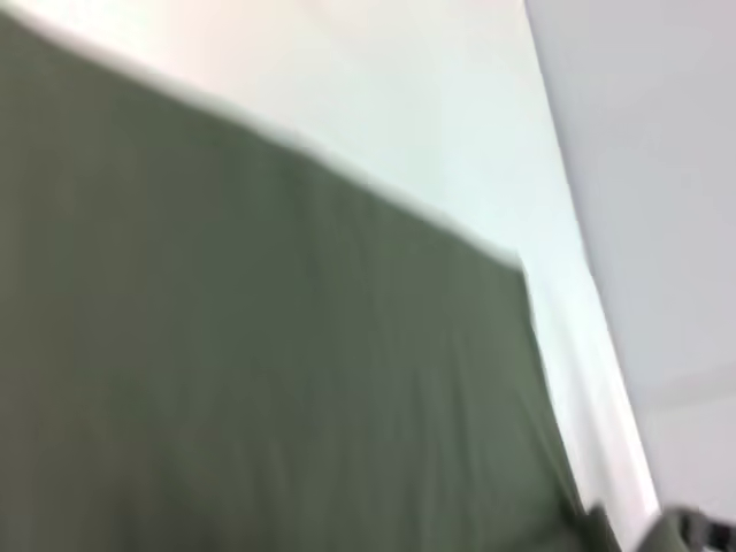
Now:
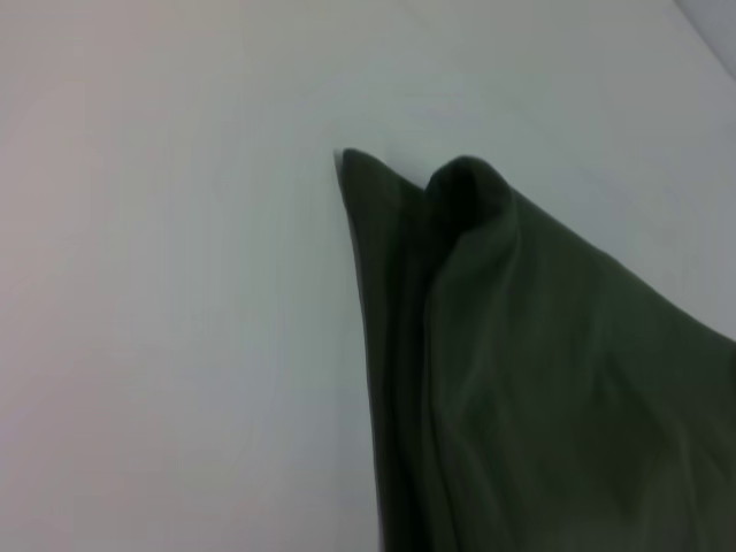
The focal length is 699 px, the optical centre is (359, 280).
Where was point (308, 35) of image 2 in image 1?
out of view
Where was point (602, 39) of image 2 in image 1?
out of view
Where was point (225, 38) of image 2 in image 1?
out of view
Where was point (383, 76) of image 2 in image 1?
out of view
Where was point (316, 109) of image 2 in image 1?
out of view
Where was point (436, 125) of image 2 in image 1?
out of view
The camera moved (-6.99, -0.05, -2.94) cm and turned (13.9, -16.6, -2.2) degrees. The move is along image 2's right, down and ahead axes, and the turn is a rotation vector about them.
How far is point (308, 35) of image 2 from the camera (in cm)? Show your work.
Match in image 1: out of view, so can't triangulate
Depth by eye ≈ 30.9 cm
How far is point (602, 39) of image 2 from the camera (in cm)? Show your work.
Match in image 1: out of view, so can't triangulate
Depth by eye ≈ 64.6 cm
